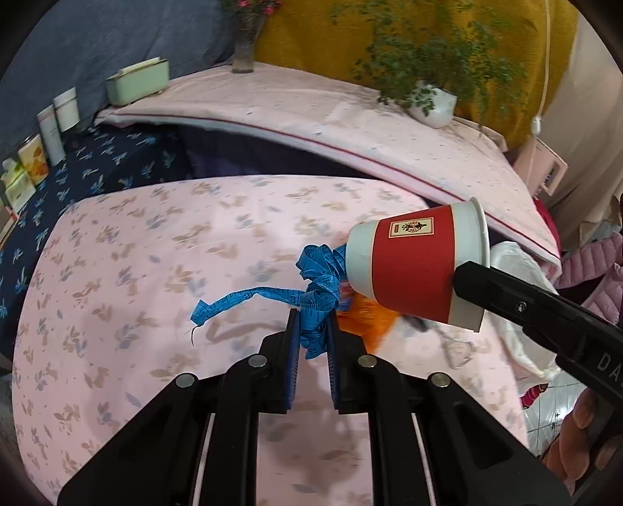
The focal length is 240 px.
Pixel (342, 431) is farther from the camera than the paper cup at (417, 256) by 4 centimetres.
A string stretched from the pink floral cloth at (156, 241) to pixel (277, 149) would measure 34 centimetres.
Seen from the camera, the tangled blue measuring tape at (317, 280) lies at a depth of 13 centimetres.
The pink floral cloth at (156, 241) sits 24 centimetres from the camera.
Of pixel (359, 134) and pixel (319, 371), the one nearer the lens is pixel (319, 371).
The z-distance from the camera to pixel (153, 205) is 28 centimetres.
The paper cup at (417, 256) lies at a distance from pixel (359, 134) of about 36 centimetres.
